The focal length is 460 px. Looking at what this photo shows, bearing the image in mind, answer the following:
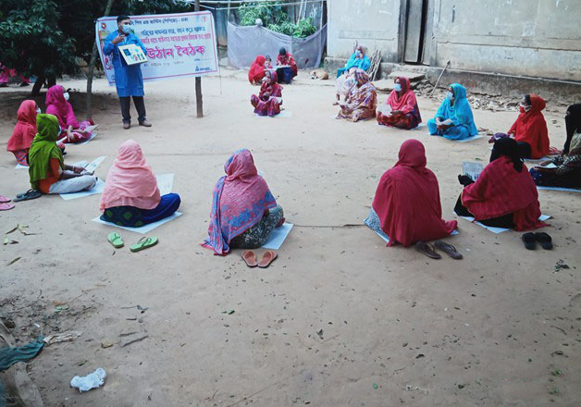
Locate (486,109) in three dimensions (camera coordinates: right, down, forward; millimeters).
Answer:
(4131, -1982, 9756)

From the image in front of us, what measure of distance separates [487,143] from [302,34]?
39.0 feet

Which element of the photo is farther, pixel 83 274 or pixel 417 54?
pixel 417 54

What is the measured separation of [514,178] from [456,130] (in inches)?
130

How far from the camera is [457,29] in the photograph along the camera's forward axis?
11.1m

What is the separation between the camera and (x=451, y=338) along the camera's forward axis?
2.92 meters

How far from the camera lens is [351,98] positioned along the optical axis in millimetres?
8928

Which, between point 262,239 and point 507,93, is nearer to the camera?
point 262,239

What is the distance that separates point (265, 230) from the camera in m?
4.09

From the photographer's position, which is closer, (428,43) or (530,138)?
(530,138)

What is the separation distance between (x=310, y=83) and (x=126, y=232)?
1066 cm

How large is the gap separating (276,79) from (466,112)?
402 centimetres

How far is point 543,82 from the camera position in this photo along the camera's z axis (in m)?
9.35

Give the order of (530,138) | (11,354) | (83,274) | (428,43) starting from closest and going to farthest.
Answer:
(11,354), (83,274), (530,138), (428,43)

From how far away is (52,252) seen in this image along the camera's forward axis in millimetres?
4067

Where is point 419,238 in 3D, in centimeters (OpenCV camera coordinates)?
(113, 31, 406)

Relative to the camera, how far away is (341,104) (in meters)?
8.97

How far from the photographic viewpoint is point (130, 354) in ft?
9.19

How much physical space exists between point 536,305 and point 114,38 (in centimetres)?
754

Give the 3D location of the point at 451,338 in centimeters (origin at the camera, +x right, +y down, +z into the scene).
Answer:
(102, 85, 292)

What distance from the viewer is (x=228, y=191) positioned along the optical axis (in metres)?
3.97

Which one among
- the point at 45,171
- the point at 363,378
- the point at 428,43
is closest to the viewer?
the point at 363,378

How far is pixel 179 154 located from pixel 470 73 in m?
7.50
